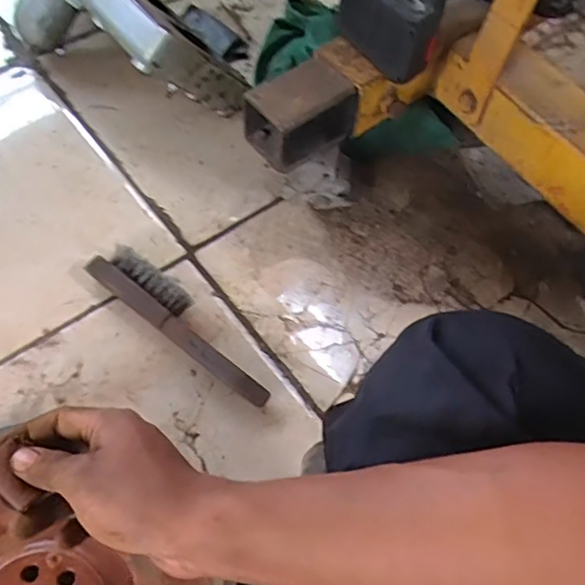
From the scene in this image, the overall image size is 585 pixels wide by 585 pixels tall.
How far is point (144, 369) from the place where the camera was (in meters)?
0.582

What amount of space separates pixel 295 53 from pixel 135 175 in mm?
246

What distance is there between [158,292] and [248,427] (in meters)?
0.165

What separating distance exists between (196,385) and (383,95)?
35.2 cm

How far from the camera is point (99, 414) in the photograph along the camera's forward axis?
0.353 meters

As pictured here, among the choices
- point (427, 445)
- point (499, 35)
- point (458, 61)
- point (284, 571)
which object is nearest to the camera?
point (284, 571)

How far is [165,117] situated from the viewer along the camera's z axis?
0.733m

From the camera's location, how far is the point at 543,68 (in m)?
0.573

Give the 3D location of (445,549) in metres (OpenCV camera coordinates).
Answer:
(0.073, 0.122, 0.273)

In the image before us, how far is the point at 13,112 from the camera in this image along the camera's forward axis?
28.55 inches

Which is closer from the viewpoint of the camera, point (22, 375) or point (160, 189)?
point (22, 375)

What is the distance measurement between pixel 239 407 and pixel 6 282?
288 mm

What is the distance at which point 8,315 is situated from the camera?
0.599m

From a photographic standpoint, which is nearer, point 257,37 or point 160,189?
point 160,189

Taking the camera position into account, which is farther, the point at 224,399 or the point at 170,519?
the point at 224,399

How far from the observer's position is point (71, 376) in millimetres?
569

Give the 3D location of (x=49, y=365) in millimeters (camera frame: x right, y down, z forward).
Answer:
(-243, 73, 576)

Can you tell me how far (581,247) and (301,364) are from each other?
0.349m

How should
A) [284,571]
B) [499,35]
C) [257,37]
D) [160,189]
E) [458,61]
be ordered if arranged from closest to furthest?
[284,571], [499,35], [458,61], [160,189], [257,37]

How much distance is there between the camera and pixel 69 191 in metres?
0.682

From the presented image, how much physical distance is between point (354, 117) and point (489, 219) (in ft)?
0.725

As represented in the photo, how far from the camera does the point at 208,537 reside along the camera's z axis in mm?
296

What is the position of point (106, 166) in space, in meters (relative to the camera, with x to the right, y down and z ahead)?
(-0.226, -0.154, 0.701)
